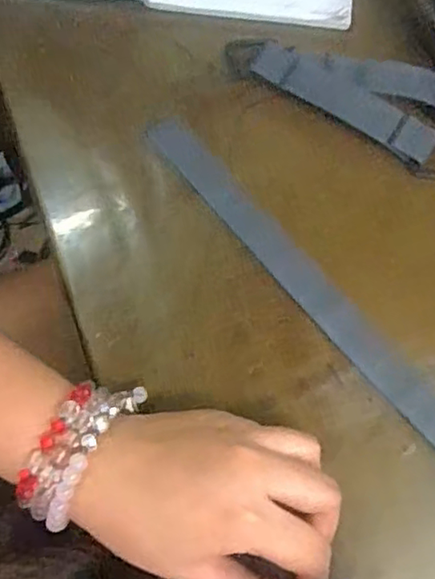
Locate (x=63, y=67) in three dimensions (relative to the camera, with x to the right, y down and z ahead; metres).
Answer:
(-0.115, -0.166, 0.427)

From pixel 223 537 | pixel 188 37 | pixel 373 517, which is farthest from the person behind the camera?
pixel 188 37

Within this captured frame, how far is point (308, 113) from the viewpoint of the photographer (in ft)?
1.264

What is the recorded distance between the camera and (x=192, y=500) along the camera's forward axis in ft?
0.868

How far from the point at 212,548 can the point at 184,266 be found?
6.35 inches

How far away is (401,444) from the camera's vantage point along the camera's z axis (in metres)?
0.330

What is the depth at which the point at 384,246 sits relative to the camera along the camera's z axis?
0.364 metres

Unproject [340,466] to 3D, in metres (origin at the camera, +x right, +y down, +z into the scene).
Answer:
(0.064, 0.091, 0.326)

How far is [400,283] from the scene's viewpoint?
35.7cm

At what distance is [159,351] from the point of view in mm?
354

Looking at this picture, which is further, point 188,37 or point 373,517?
point 188,37

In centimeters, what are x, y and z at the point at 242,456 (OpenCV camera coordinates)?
(1.1, 7.2, 27.4)

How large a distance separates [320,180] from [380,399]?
0.139 metres

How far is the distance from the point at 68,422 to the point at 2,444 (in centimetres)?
3.1

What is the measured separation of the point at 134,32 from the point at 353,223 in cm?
20.8

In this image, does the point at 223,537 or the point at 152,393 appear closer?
the point at 223,537

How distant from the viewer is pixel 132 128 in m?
0.407

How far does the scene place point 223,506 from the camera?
0.856 ft

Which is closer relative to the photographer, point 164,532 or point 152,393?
point 164,532

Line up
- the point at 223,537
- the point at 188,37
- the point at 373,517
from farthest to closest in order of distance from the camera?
the point at 188,37 > the point at 373,517 > the point at 223,537

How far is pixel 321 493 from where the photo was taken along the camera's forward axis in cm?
28.3

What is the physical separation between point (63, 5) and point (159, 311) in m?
0.242

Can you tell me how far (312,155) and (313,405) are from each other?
0.517 ft
